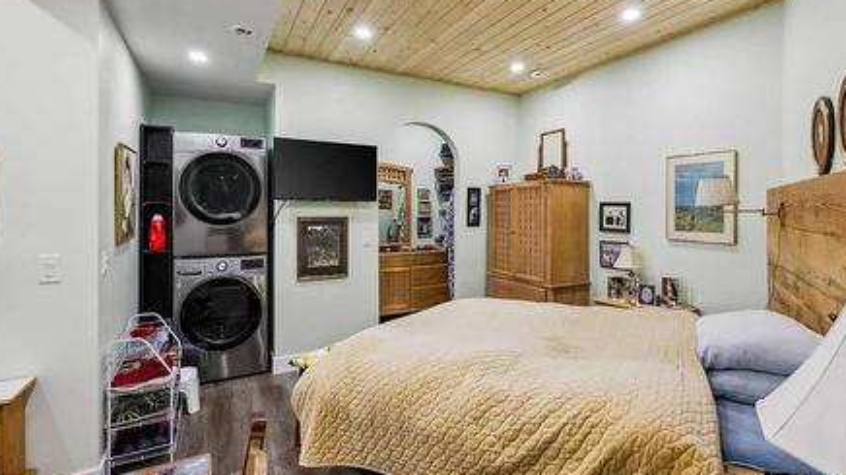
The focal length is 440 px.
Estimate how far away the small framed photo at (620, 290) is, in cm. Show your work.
Endpoints: (607, 288), (637, 288)
True span ~ 28.3 cm
Span in the image = 637 - 607 = 30 px
Distance from the camera = focal length * true span / span in the image = 440 * 28.3 / 30 = 415.1 cm
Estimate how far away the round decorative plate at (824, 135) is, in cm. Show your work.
Endpoints: (823, 95), (822, 175)
True span ~ 37.9 cm
Span in the image = sqrt((823 - 822)**2 + (175 - 95)**2) = 80 px
Distance from the camera = focal length * true span / span in the image = 440 * 37.9 / 80 = 208.4 cm
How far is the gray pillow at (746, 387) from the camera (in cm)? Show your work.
Endpoints: (706, 373), (781, 383)
True span ~ 28.5 cm
Span in the image = sqrt((781 - 706)**2 + (383 - 373)**2) = 76 px
Distance from the camera = focal length * true span / span in the image = 440 * 28.5 / 76 = 165.0 cm
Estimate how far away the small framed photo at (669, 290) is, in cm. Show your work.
Endpoints: (669, 276), (669, 307)
True span ~ 25.9 cm
Span in the image = 307 - 276 = 31 px
Distance from the camera = focal length * true span / span in the image = 440 * 25.9 / 31 = 367.6 cm
